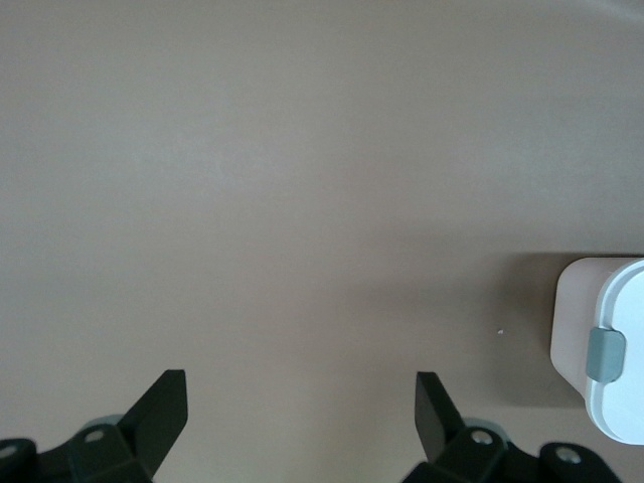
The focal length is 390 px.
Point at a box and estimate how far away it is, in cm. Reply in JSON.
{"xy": [615, 351], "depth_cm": 46.0}
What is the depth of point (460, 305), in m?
0.619
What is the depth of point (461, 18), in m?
0.561
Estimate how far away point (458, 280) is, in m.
0.614
